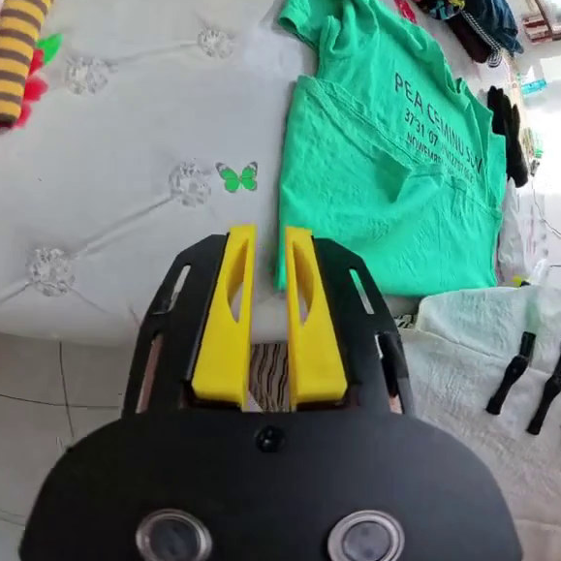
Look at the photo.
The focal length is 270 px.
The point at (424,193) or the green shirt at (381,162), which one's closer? The green shirt at (381,162) is in front.
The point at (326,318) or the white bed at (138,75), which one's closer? The point at (326,318) is in front.
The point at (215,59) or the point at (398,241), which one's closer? The point at (215,59) is in front.
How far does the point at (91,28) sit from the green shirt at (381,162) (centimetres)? Best guess: 34.8 cm.
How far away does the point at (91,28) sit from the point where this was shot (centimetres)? Around 12.4 cm.
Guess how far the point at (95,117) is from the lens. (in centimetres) The camera is 15.0 cm from the point at (95,117).
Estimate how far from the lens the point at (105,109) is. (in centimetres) Close to 15.3 cm.
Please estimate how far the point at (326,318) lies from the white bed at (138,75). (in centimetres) Straight line: 22.9 cm.
